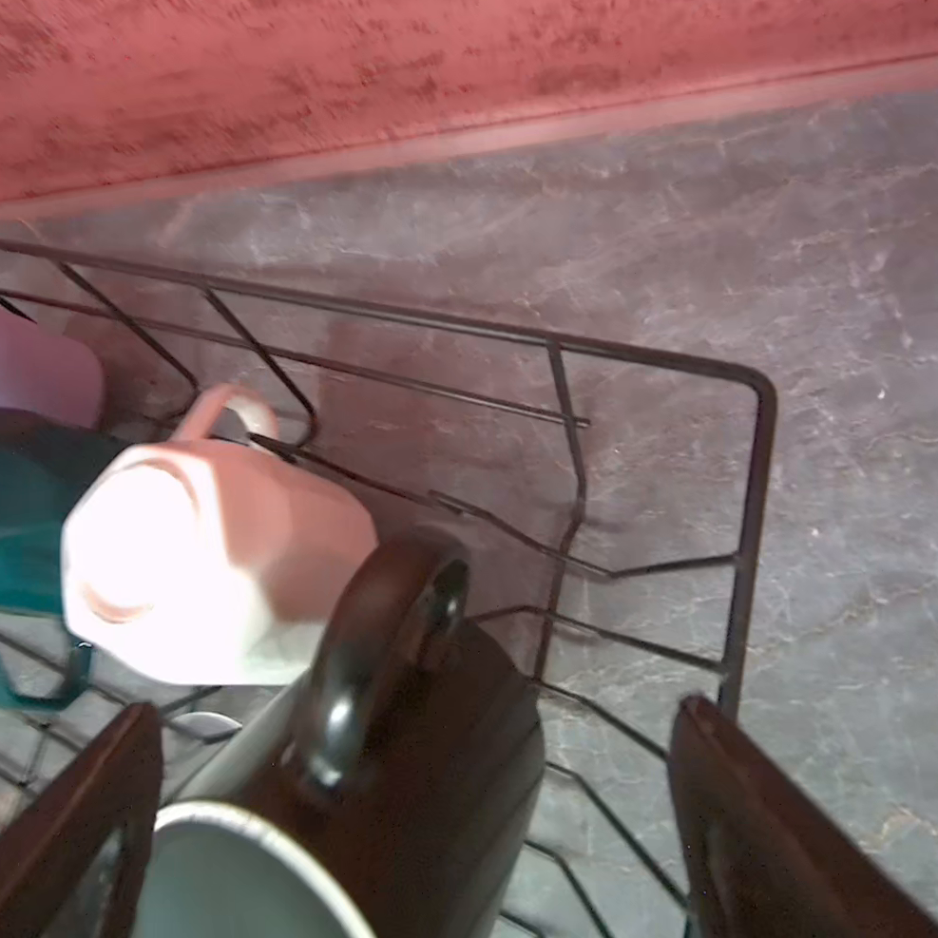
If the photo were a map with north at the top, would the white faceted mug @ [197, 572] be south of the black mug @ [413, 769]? no
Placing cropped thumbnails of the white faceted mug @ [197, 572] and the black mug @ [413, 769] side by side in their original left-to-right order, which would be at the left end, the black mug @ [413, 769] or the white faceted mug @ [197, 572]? the white faceted mug
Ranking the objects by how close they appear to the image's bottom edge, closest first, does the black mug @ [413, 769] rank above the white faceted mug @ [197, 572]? yes
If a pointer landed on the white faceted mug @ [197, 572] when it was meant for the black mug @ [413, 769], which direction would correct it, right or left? right
